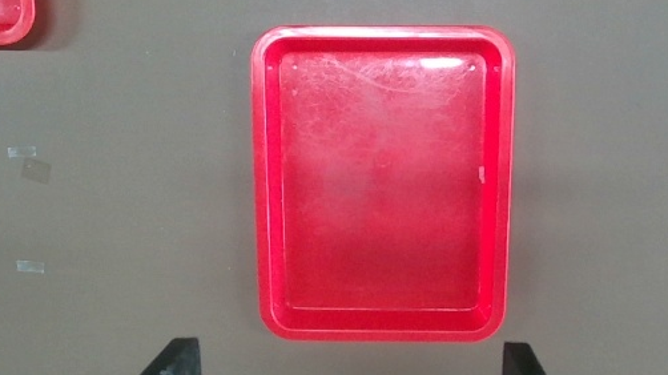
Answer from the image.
What's the left/right, up/down, in/out move that gets the jaws onto the tray seen at (382, 123)? A rough figure will do. right by 1 cm, up by 6 cm, forward by 40 cm
